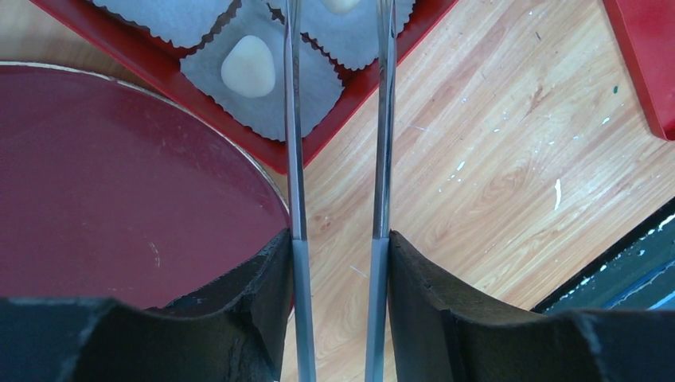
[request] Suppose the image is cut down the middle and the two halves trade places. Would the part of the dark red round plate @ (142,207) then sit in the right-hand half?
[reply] yes
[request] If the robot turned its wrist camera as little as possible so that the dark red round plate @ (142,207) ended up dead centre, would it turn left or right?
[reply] left
